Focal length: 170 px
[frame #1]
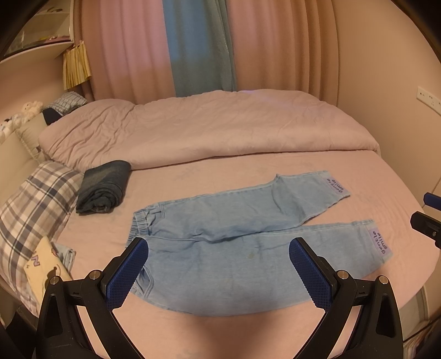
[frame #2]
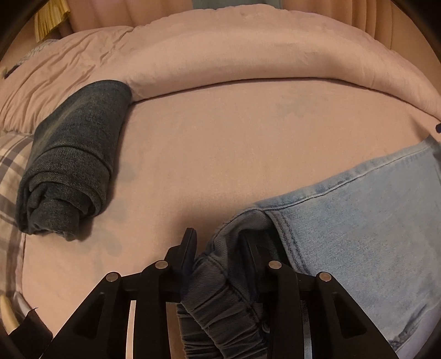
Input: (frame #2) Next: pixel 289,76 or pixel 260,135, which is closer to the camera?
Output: pixel 260,135
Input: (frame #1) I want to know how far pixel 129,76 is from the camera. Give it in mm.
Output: ~935 mm
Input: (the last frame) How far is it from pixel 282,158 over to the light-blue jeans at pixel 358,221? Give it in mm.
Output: ~90 mm
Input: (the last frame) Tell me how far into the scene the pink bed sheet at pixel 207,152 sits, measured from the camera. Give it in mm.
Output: ~162 mm
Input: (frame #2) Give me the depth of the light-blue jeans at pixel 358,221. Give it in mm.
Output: ~104 mm
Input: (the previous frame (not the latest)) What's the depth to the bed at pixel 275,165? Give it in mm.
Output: ~567 mm
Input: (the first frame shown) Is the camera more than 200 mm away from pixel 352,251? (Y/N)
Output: Y
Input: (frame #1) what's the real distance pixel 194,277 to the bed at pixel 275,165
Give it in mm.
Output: ~440 mm
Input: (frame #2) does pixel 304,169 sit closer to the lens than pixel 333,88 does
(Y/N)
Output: Y
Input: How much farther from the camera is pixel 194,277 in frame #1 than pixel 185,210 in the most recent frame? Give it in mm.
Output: 179 mm
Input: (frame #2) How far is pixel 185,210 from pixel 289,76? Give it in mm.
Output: ~243 mm
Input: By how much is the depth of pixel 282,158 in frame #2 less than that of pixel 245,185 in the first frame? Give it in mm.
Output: 366 mm
